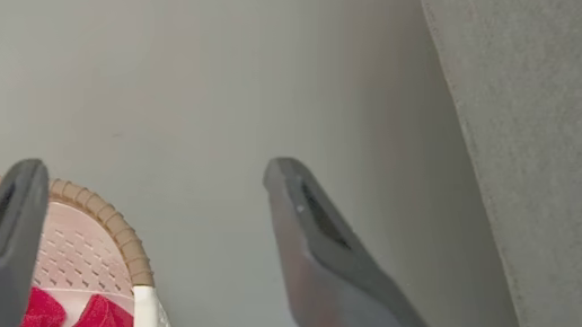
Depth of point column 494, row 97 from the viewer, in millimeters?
around 238 mm
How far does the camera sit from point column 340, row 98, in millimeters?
around 415 mm
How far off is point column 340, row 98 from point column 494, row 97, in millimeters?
around 183 mm
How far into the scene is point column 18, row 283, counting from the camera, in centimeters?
around 7.9 cm
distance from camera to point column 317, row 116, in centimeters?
around 40.9 cm
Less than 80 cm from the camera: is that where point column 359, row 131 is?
yep
